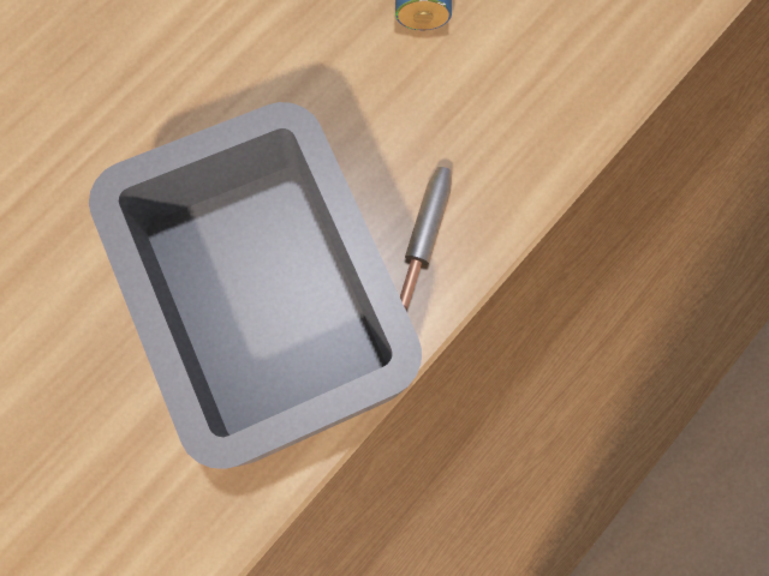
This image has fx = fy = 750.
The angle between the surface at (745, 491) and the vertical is 0 degrees.
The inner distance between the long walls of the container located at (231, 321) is 0.057 m.
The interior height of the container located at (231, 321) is 0.034 m.
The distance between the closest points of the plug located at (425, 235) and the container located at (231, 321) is 0.004 m.
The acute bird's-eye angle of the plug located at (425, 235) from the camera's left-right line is 73 degrees.
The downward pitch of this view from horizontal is 78 degrees.
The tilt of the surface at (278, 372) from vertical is 90 degrees.
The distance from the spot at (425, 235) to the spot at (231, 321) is 0.073 m.
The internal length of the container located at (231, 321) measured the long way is 0.081 m.
